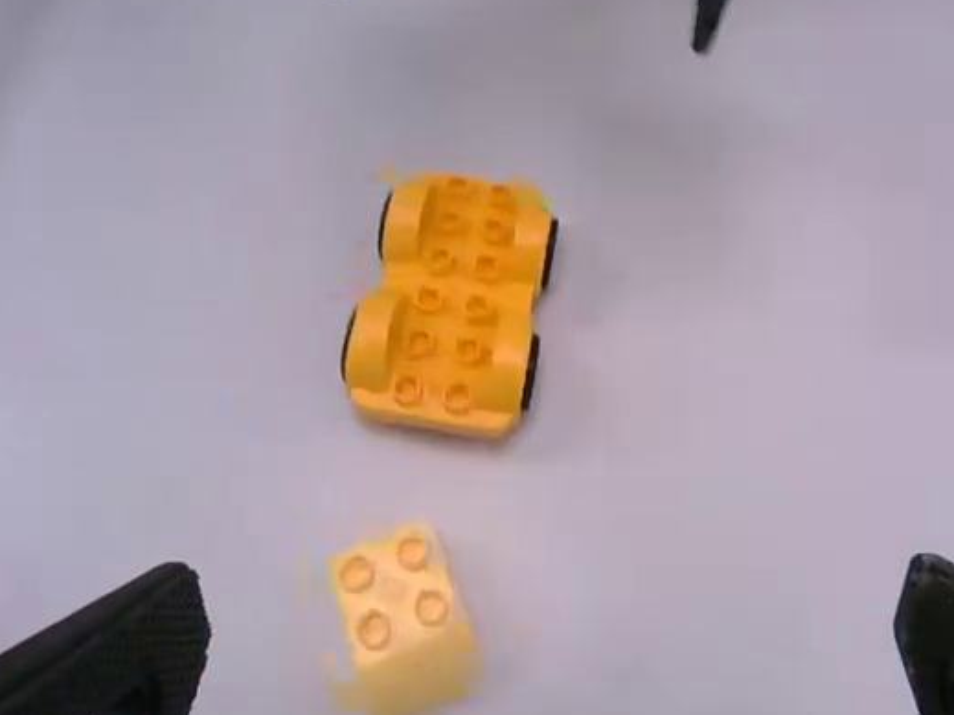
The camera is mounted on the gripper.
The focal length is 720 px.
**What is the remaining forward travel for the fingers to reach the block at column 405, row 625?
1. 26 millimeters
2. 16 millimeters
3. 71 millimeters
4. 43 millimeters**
3

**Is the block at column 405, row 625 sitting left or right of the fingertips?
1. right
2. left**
2

